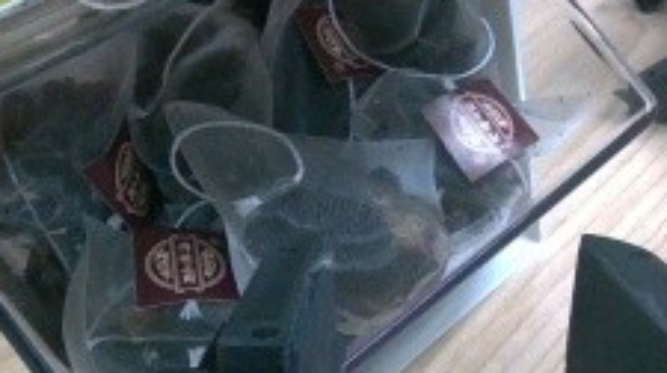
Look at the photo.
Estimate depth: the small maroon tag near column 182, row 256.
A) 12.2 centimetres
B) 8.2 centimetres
A) 12.2 centimetres
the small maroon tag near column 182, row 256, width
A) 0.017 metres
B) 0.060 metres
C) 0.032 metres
A) 0.017 metres
